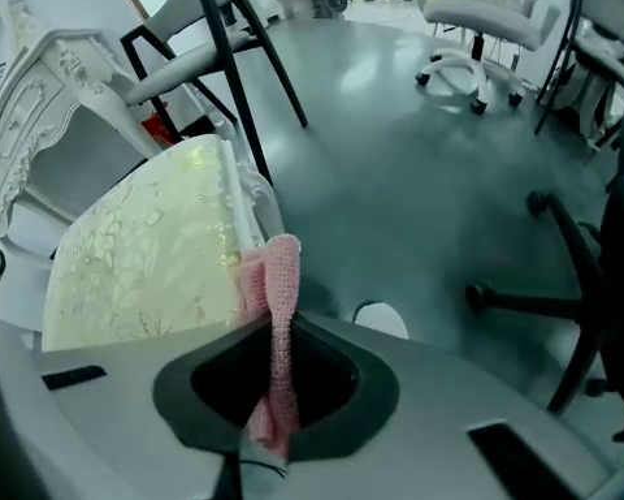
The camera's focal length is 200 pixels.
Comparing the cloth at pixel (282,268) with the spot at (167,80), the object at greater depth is the spot at (167,80).
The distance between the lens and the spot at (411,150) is 61 centimetres.
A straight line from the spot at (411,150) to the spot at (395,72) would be 65 centimetres long.
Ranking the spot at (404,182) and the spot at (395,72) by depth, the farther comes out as the spot at (395,72).
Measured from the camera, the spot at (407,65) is 81 centimetres away.
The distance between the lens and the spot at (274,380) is 10 centimetres.
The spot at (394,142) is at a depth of 63 centimetres.
